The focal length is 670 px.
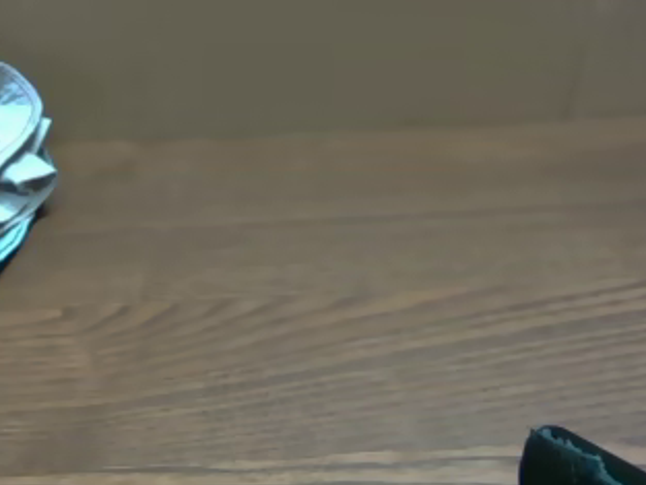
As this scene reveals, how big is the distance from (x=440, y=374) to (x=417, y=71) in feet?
1.101

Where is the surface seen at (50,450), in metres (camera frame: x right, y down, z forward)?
(-0.127, 0.097, 0.298)

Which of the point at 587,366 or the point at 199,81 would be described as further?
the point at 199,81

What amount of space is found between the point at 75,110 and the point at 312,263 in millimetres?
283

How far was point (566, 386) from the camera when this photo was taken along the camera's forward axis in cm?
36.2

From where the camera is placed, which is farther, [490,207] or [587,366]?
[490,207]

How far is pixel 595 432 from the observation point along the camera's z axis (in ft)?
1.110

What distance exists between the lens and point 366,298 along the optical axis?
16.34 inches

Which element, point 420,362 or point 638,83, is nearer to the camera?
point 420,362

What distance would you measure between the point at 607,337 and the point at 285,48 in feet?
1.112

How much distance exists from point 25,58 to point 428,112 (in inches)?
14.41

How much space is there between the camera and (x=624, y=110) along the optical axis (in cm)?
68.3

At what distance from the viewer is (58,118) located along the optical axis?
0.573 meters

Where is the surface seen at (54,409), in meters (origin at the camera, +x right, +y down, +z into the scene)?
(-0.133, 0.084, 0.319)

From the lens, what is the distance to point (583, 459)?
90mm

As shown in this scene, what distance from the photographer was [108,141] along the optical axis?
59.2 cm

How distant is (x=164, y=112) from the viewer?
590 mm

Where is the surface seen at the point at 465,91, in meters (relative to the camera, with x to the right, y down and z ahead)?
(0.126, -0.138, 0.637)

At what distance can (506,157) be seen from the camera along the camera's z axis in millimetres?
590

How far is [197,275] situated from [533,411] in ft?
0.669

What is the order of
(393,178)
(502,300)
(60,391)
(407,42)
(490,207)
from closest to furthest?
(60,391), (502,300), (490,207), (393,178), (407,42)

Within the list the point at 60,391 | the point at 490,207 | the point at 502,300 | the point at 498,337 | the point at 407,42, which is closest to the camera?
the point at 60,391

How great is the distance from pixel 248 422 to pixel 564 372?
0.165 meters
